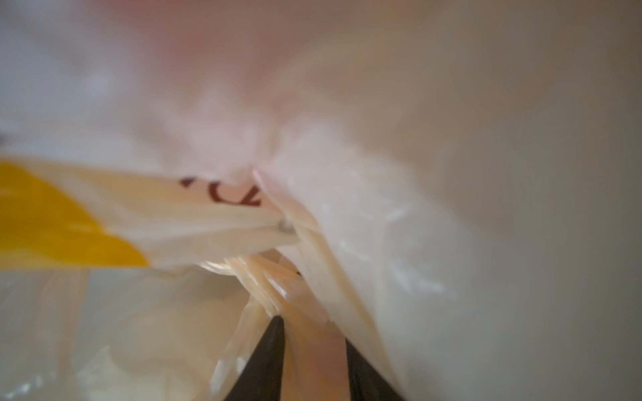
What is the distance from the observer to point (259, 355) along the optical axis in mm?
72

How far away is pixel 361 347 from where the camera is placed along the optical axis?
0.074 metres

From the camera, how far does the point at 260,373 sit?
65mm

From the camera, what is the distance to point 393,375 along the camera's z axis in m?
0.111

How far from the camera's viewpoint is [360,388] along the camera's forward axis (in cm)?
6.7

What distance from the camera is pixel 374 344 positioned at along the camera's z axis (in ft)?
0.356

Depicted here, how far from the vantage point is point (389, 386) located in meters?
0.061

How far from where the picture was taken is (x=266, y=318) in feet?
0.382

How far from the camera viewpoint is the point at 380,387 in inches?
2.38
